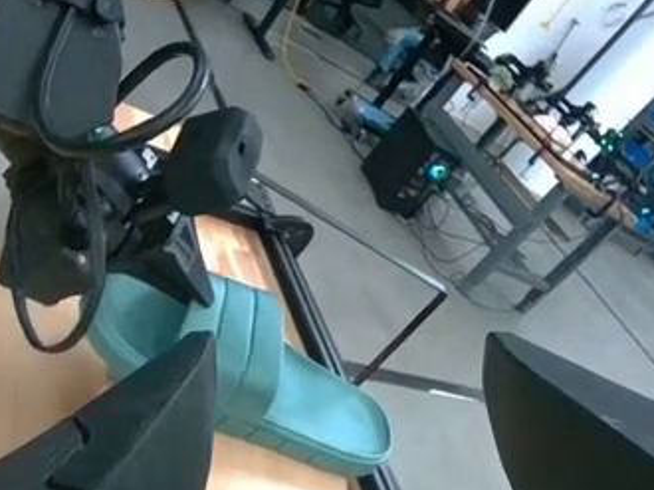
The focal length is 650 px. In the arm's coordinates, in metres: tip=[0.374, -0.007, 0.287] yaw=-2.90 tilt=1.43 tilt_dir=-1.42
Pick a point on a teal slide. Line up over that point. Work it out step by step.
Teal slide: at (294, 409)
Where the gripper would land: below the image
Error right in the image ≈ 0.128 m
Error up in the image ≈ 0.252 m
Image right, in the arm's axes = (cos(yaw), sin(yaw)) = (cos(-2.90), sin(-2.90)) = (-0.971, -0.239)
Image up, in the arm's axes = (-sin(yaw), cos(yaw)) = (0.239, -0.971)
Move = error right × image right + error up × image up = 0.128 × (-0.971, -0.239) + 0.252 × (0.239, -0.971) = (-0.064, -0.275) m
Goal = tip + move = (0.374, -0.007) + (-0.064, -0.275) = (0.310, -0.282) m
Distance to move = √((-0.064)² + (-0.275)²) = 0.282 m
Lined up before the move (within 0.02 m)? 0.282 ≥ 0.02, so no
